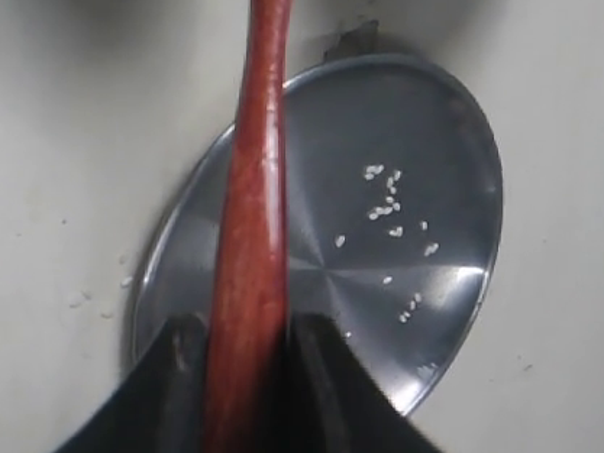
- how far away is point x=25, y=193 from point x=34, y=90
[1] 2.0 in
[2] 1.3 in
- [2]
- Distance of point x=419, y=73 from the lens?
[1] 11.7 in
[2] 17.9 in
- [1]
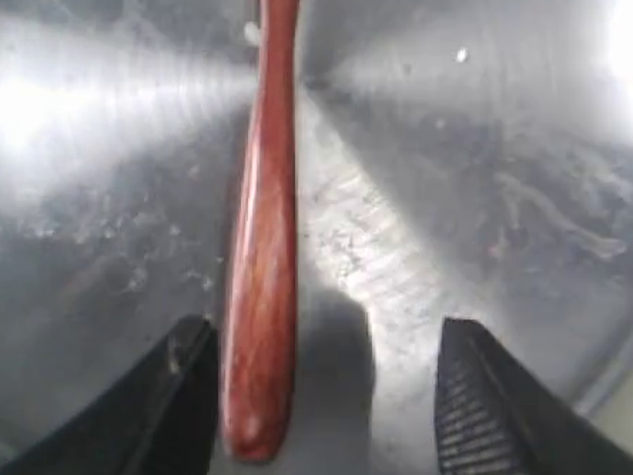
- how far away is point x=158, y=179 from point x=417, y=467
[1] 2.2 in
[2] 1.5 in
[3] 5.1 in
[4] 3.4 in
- [4]
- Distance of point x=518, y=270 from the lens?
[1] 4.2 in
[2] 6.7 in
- [2]
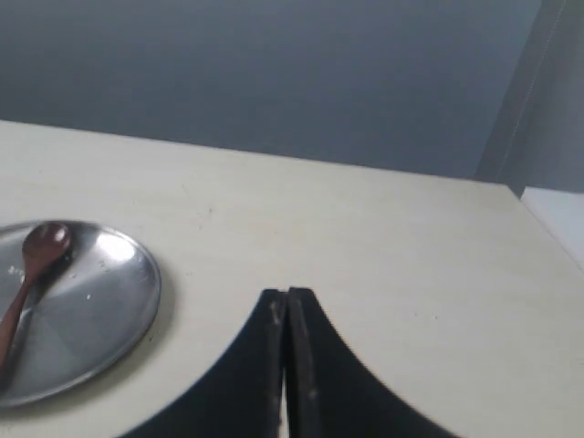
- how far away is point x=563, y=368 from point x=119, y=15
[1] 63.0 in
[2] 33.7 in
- [2]
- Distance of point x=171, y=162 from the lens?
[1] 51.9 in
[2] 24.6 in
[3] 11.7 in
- [2]
